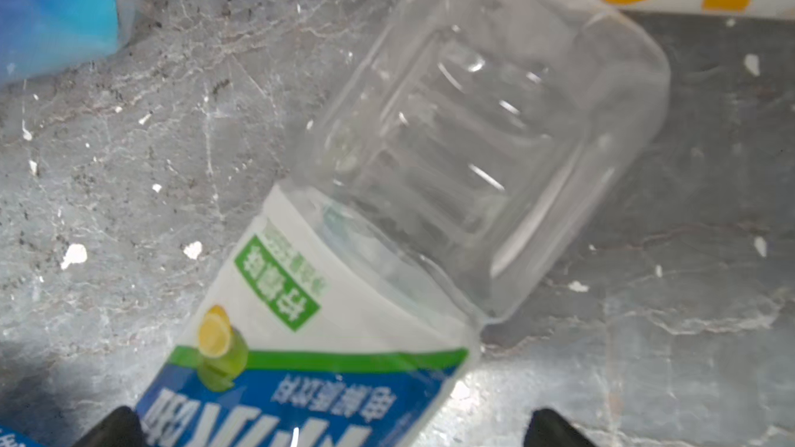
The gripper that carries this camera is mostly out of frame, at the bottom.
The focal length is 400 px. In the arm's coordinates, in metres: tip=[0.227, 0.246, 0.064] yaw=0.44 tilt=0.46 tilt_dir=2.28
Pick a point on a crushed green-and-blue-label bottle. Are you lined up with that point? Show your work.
Crushed green-and-blue-label bottle: at (345, 334)
Going straight down, the gripper lands at: (343, 425)
Gap right in the image ≈ 0.001 m
Gap up in the image ≈ 0.023 m
Image right, in the arm's axes = (cos(yaw), sin(yaw)) = (cos(0.44), sin(0.44)) = (0.905, 0.426)
Image up, in the arm's axes = (-sin(yaw), cos(yaw)) = (-0.426, 0.905)
Move = gap right · image right + gap up · image up = 0.001 · (0.905, 0.426) + 0.023 · (-0.426, 0.905) = (-0.009, 0.021) m
New position = tip + move = (0.227, 0.246) + (-0.009, 0.021) = (0.218, 0.267) m
Length of the move = √((-0.009)² + 0.021²) = 0.023 m
Lined up (within 0.02 m)? 0.023 ≥ 0.02, so no
